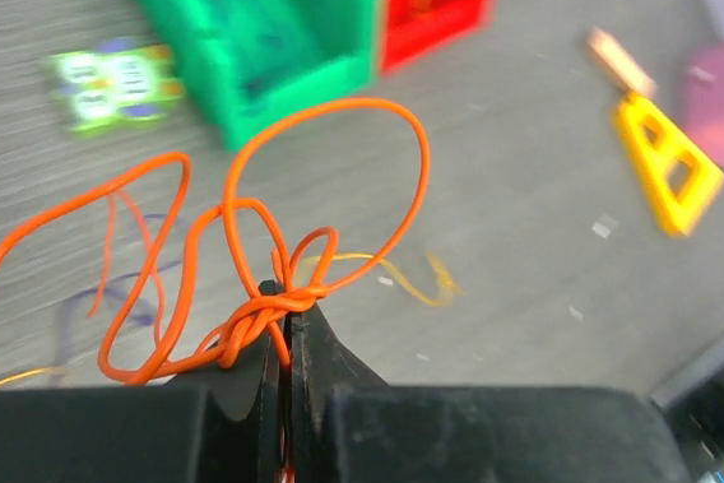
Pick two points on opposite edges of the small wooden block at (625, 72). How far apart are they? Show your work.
Real size ≈ 8.4 cm
Opposite edges: (590, 33), (647, 97)
Size in the image = √((647 - 590)² + (97 - 33)²) = 86 px
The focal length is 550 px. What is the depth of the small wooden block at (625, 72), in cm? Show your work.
Depth = focal length × real size / size in the image = 550 × 8.4 / 86 = 53.7 cm
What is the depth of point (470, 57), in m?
0.46
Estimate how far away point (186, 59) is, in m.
0.33
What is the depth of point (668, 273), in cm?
51.7
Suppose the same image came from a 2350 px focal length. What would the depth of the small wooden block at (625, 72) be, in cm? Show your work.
Depth = focal length × real size / size in the image = 2350 × 8.4 / 86 = 229.5 cm
